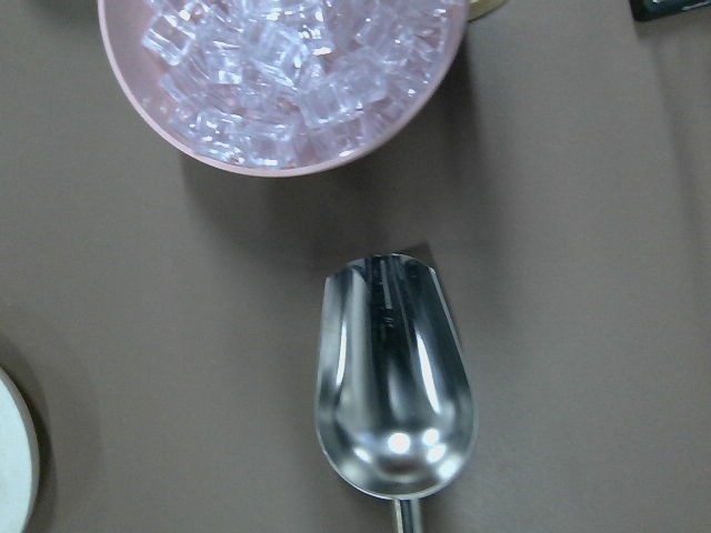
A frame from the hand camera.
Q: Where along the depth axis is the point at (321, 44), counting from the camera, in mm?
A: ~285 millimetres
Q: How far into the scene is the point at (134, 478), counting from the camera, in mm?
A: ~380 millimetres
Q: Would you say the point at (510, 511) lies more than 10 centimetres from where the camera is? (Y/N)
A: Y
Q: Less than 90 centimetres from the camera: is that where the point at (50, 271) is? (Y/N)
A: Y
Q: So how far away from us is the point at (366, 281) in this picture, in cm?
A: ~31.3 centimetres
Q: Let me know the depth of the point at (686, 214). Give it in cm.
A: ~30.9 centimetres
